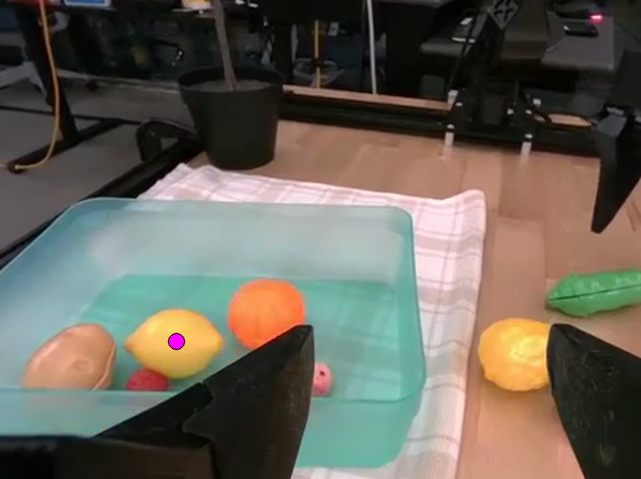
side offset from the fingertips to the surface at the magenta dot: 0.136 meters to the left.
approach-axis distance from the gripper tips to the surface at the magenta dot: 0.154 meters.
